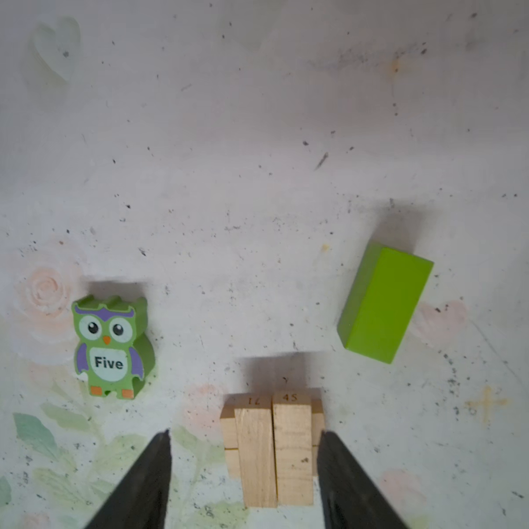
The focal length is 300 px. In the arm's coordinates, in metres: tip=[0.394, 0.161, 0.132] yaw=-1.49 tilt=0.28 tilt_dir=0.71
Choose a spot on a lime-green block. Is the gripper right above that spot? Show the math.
Lime-green block: at (392, 274)
Where the gripper would land: (269, 312)
Gap right in the image ≈ 0.069 m
Gap up in the image ≈ 0.035 m
Image right, in the arm's axes = (cos(yaw), sin(yaw)) = (cos(-1.49), sin(-1.49)) = (0.081, -0.997)
Image up, in the arm's axes = (-sin(yaw), cos(yaw)) = (0.997, 0.081)
Move = gap right × image right + gap up × image up = 0.069 × (0.081, -0.997) + 0.035 × (0.997, 0.081) = (0.040, -0.066) m
Target = tip + move = (0.394, 0.161) + (0.040, -0.066) = (0.434, 0.095) m
Length of the move = √(0.040² + (-0.066)²) = 0.077 m
Lined up (within 0.02 m)? 0.077 ≥ 0.02, so no
